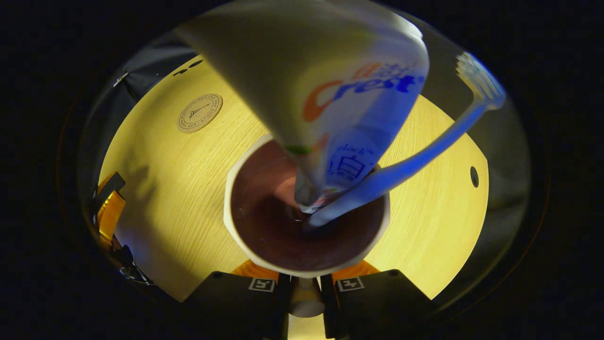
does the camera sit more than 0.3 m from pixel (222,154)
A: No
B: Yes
A
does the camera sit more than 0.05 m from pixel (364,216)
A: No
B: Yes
B
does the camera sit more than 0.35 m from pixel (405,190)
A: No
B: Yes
A
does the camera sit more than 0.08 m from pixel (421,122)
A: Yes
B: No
A
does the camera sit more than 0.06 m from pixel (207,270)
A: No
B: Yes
B
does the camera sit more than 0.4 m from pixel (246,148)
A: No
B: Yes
A
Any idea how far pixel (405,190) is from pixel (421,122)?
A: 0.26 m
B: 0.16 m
B
